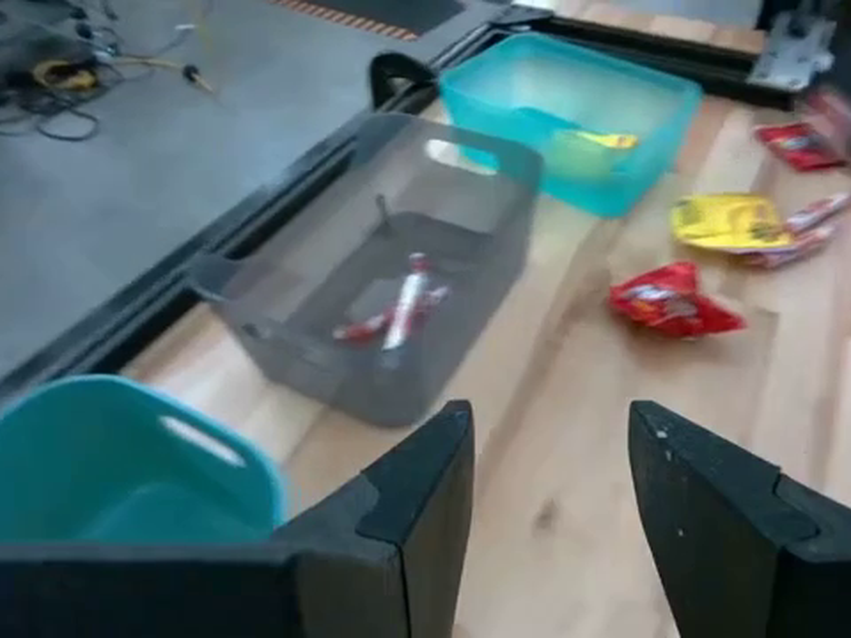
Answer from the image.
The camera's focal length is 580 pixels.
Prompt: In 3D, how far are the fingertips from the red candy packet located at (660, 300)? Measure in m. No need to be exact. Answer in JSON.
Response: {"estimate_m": 0.27}

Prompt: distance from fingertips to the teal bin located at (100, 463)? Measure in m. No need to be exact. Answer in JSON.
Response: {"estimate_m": 0.27}

